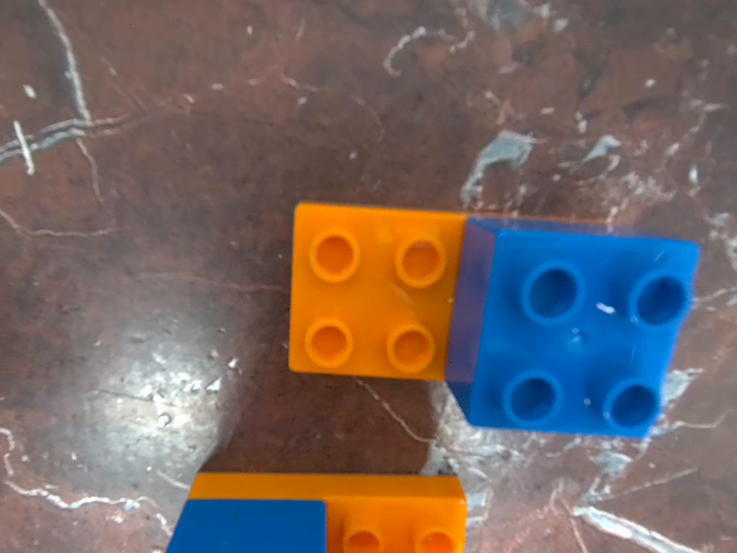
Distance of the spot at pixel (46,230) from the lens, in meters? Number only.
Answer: 0.102
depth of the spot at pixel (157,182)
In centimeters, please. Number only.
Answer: 10.2
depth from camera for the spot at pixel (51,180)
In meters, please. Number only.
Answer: 0.100
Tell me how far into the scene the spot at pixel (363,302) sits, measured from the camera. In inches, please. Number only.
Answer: 3.9
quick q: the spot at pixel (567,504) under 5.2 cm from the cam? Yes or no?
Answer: no
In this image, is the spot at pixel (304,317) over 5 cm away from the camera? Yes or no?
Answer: yes
